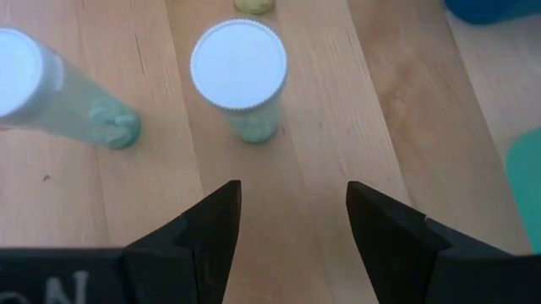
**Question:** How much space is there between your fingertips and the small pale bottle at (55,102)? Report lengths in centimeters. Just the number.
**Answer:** 8.6

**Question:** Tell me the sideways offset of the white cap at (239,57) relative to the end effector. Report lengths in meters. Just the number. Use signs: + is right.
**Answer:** -0.019

